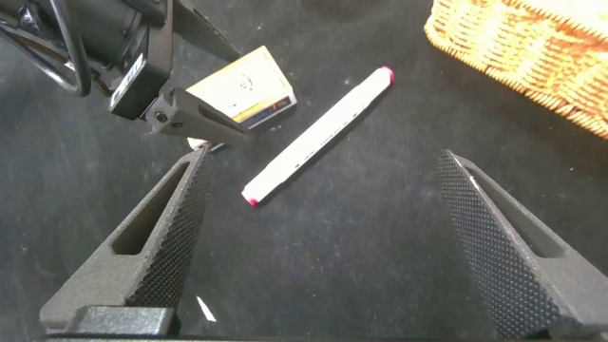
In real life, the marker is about 6 inches long.
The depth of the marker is 9 inches.
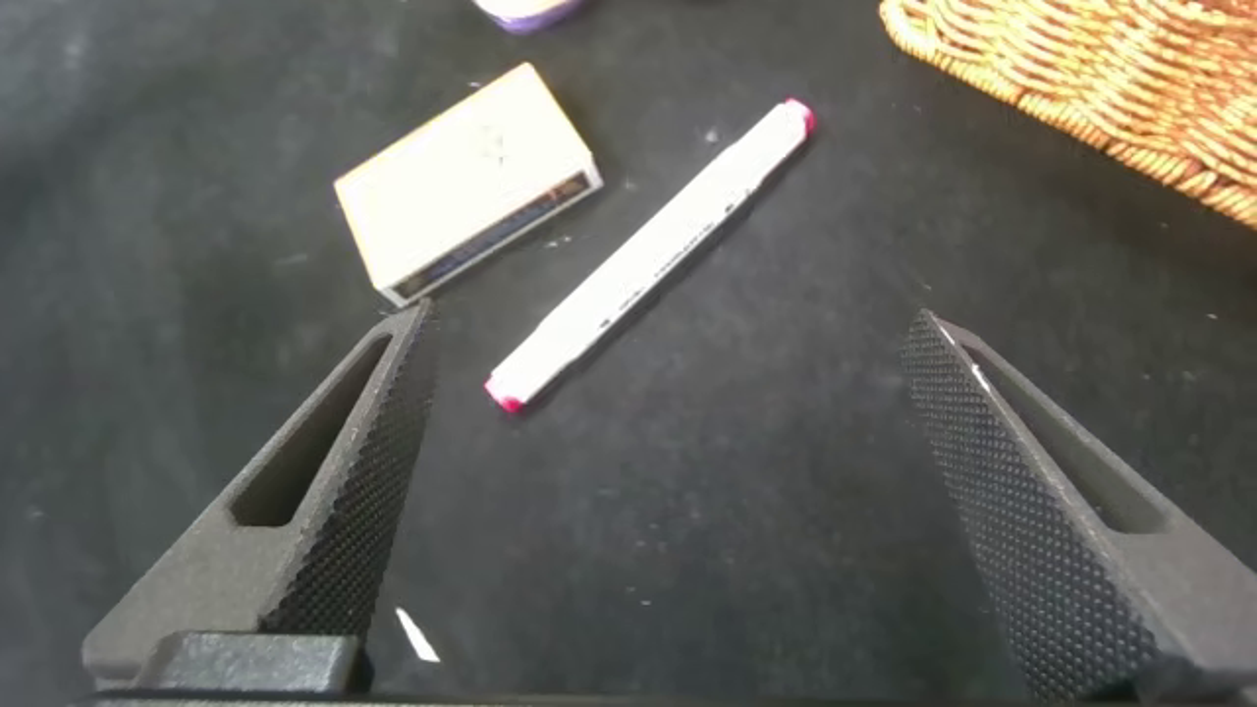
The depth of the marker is 9 inches.
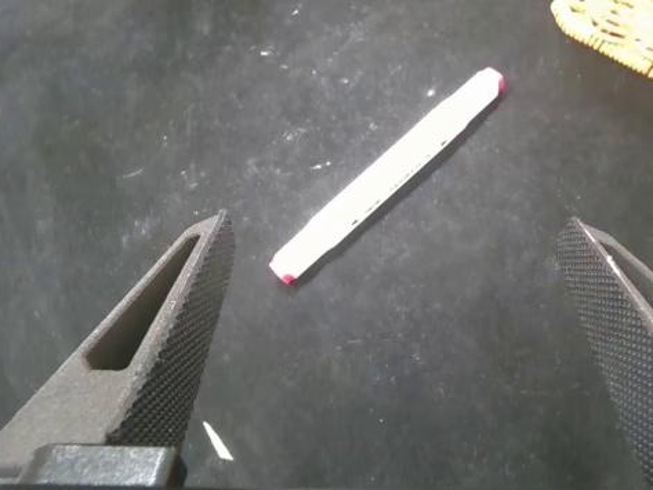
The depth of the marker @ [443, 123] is 9 inches.
